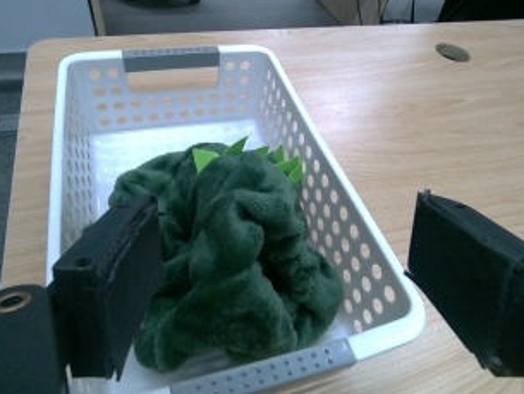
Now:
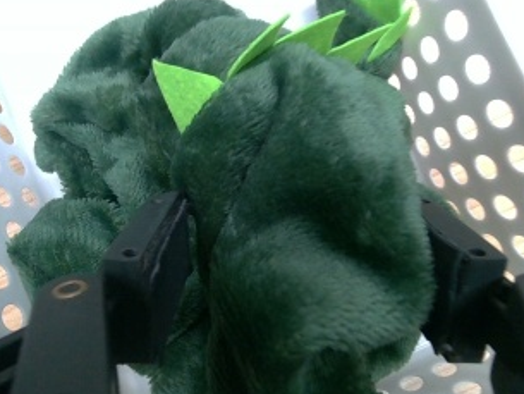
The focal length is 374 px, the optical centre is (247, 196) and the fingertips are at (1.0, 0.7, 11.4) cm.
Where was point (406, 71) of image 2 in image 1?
[304, 195]
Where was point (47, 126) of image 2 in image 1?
[124, 183]
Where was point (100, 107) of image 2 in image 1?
[154, 180]
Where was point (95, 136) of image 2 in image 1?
[146, 192]
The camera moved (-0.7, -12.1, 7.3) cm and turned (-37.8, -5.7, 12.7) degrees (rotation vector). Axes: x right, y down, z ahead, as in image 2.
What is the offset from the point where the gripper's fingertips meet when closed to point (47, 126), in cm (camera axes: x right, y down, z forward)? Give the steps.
Same point in image 1: (124, 183)
Lens distortion: small
Corrected for the turn = (124, 183) rotated by (37.8, 5.7, -12.7) degrees = (107, -72)
Disparity in y = -72 - 126 = -198 px
Pixels from centre = -72 - 196 = -268 px
Depth = (focal length * move down - pixels from centre * move ahead) / disparity = (374 * (-12.1) - (-268) * 7.3) / (-198) = (-4525.4 - (-1956.4)) / (-198) = -2569 / (-198) = 13.0 cm
Right of the camera = (x - centre x) * depth / focal length = (47 - 247) * 13.0 / 374 = -7.0 cm
Down from the camera = (y - centre y) * depth / focal length = (126 - 196) * 13.0 / 374 = -2.4 cm
Offset = (right, down, depth) - fingertips = (-7.0, -2.4, 13.0) - (1.0, 0.7, 11.4) = (-8.0, -3.1, 1.6) cm
If I closed now, would that point be between the fingertips? no
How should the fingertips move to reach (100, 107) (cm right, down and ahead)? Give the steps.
Same point in image 1: (154, 180)
Lens distortion: small
Corrected for the turn = (154, 180) rotated by (37.8, 5.7, -12.7) degrees = (139, -87)
Disparity in y = -87 - 107 = -194 px
Pixels from centre = -87 - 196 = -283 px
Depth = (focal length * move down - pixels from centre * move ahead) / disparity = (374 * (-12.1) - (-283) * 7.3) / (-194) = (-4525.4 - (-2065.9)) / (-194) = -2459.5 / (-194) = 12.7 cm
Right of the camera = (x - centre x) * depth / focal length = (100 - 247) * 12.7 / 374 = -5.0 cm
Down from the camera = (y - centre y) * depth / focal length = (107 - 196) * 12.7 / 374 = -3.0 cm
Offset = (right, down, depth) - fingertips = (-5.0, -3.0, 12.7) - (1.0, 0.7, 11.4) = (-6.0, -3.7, 1.3) cm
If I closed now, would that point be between the fingertips? no
